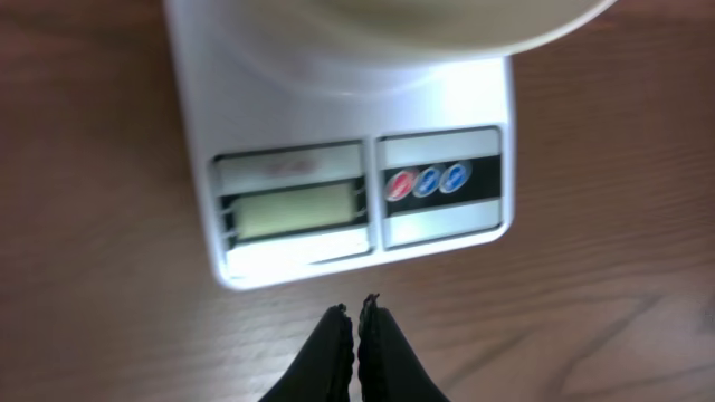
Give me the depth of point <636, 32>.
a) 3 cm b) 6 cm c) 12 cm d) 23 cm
d) 23 cm
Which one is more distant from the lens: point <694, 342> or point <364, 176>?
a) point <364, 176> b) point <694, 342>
b) point <694, 342>
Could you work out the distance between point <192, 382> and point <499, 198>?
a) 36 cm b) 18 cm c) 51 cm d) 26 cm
b) 18 cm
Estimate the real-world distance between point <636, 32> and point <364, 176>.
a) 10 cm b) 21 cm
b) 21 cm
